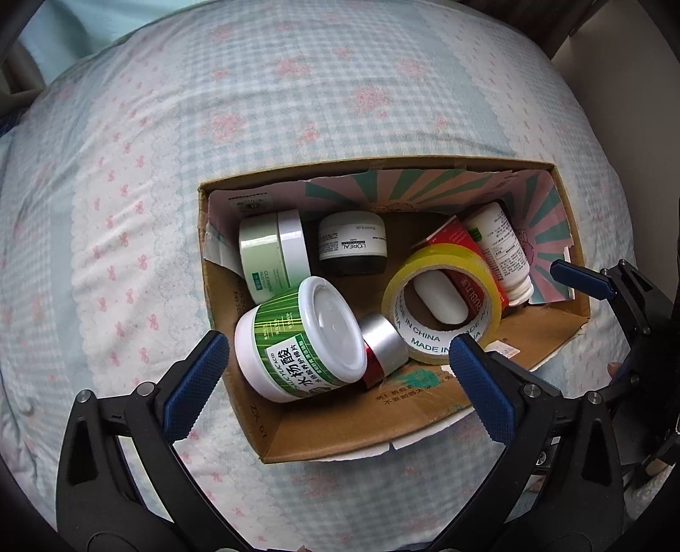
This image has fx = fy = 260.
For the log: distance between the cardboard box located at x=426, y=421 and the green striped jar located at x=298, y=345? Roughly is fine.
9 cm
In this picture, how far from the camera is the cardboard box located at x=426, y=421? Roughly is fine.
13 cm
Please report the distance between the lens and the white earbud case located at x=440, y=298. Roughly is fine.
22 cm
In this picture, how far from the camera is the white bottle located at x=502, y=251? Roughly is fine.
22 cm
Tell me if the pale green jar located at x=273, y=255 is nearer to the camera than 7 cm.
no
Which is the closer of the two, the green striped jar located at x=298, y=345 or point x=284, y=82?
the green striped jar located at x=298, y=345
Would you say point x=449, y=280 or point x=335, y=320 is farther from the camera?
point x=449, y=280
